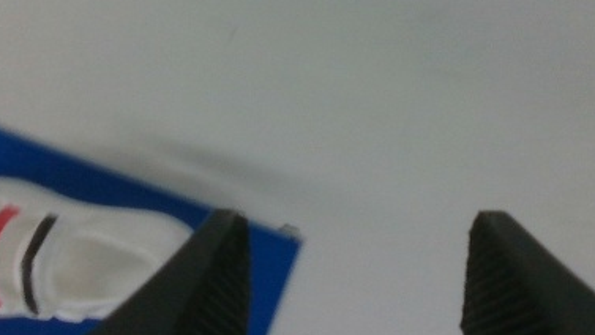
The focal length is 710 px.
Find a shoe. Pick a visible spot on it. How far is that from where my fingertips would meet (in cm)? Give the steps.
Where the fingertips would meet: at (355, 267), depth ≈ 11.9 cm
Shoe: at (11, 252), depth ≈ 28.1 cm
Forward = object depth − fingertip depth = 28.1 − 11.9 = 16.2 cm
Right of the fingertips ≈ -12.5 cm
Down from the fingertips ≈ 3.7 cm
Distance = √(forward² + right² + down²) = √(16.2² + (-12.5)² + 3.7²) = 20.8 cm
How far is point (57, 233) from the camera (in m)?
0.288
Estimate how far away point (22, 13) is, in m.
0.345
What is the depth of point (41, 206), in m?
0.301
